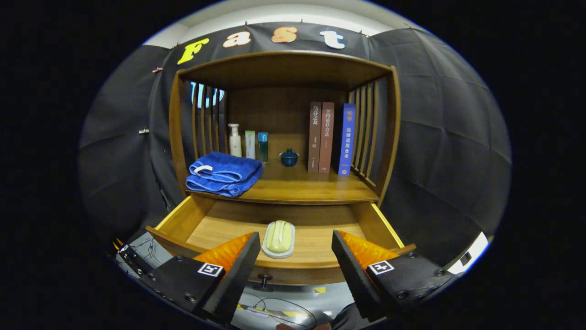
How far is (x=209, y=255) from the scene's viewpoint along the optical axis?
0.265ft

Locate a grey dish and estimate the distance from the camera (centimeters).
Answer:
(279, 239), 30.8 centimeters

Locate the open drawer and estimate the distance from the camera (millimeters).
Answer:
(316,238), 351 millimeters

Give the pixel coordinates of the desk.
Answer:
(297,188)

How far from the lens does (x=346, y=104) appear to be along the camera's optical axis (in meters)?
0.400

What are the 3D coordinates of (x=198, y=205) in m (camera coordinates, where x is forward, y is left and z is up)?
(0.369, 0.293, -0.116)

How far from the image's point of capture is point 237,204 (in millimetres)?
477

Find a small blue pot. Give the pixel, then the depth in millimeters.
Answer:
(288, 157), 530 millimeters

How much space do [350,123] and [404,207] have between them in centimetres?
70.9

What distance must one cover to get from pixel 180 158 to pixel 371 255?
1.441 feet

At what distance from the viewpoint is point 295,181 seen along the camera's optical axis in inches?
17.14

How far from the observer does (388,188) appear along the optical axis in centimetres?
84.3

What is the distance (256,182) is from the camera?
420mm

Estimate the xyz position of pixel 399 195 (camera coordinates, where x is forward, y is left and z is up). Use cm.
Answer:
(76.1, -63.7, -17.6)

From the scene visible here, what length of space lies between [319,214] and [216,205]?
0.352 metres

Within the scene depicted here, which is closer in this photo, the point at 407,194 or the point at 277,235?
the point at 277,235

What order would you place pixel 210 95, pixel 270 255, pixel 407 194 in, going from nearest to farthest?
pixel 270 255, pixel 210 95, pixel 407 194

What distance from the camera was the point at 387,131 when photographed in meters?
0.296

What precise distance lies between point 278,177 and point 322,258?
0.293 meters

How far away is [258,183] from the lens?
417mm

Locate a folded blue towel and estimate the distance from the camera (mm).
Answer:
(224, 174), 350 mm
